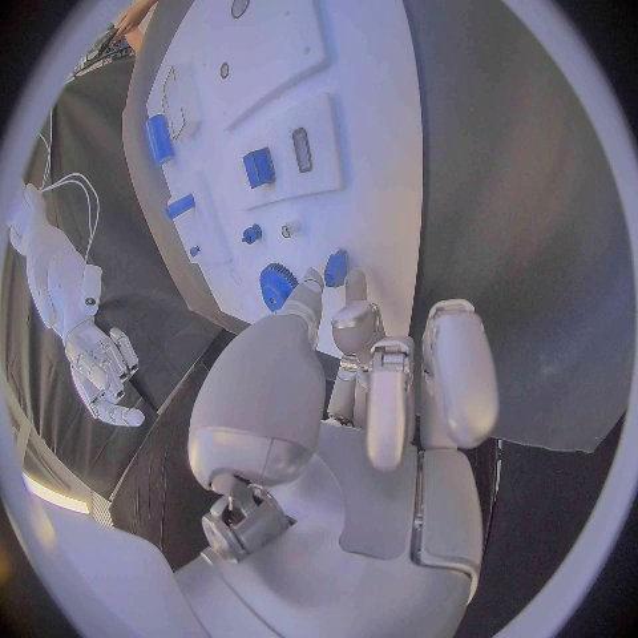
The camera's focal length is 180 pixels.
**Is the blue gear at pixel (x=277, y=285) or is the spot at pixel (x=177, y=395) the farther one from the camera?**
The spot at pixel (x=177, y=395)

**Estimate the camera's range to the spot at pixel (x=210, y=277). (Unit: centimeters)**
31.8 centimeters

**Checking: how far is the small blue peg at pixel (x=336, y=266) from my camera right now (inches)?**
5.3 inches

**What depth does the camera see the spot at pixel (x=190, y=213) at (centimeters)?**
20.7 centimeters

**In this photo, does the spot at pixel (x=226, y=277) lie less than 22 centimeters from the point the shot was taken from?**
No

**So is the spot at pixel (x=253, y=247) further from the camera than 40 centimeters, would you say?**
No

